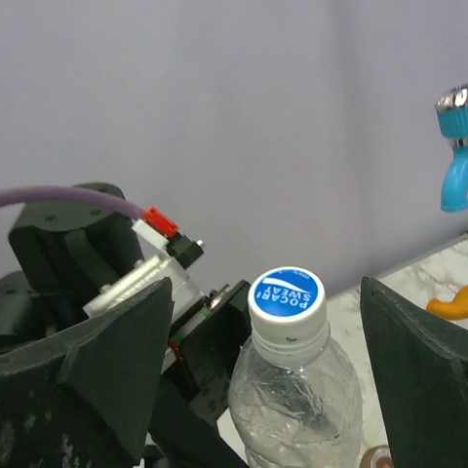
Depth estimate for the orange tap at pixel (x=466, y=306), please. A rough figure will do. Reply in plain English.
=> It's 37 cm away.
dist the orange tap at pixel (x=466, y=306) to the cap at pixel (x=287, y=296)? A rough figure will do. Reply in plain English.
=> Straight line: 29 cm.
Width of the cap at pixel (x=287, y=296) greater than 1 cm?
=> yes
